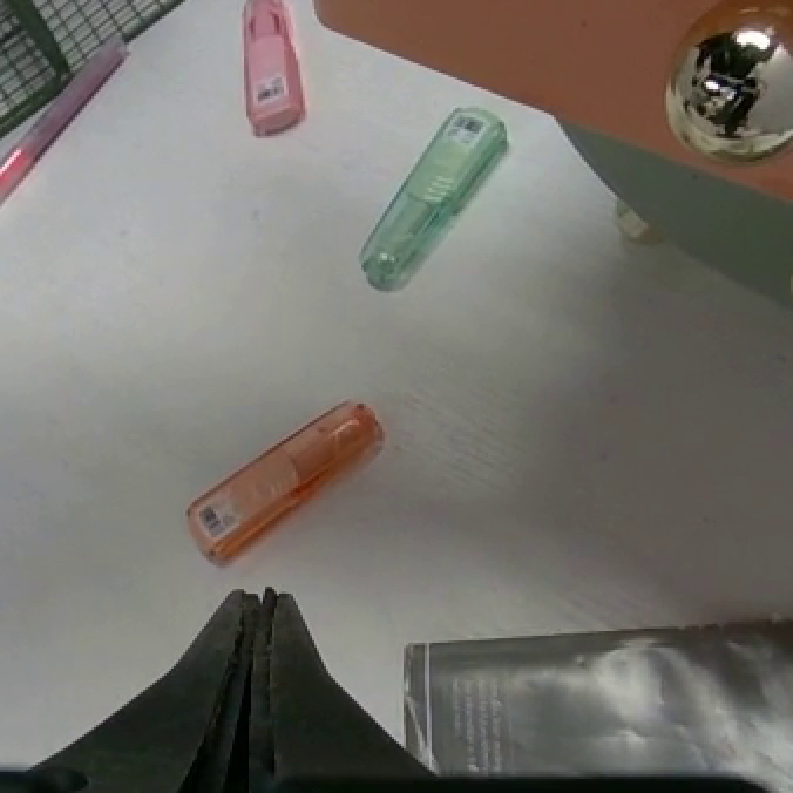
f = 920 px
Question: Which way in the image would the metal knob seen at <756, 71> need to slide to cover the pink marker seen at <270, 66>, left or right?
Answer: left

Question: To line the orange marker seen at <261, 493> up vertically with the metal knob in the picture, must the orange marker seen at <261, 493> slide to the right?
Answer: yes

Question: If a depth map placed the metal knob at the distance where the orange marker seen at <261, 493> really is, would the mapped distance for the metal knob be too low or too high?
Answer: too high

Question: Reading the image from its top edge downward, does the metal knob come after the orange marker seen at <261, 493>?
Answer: no

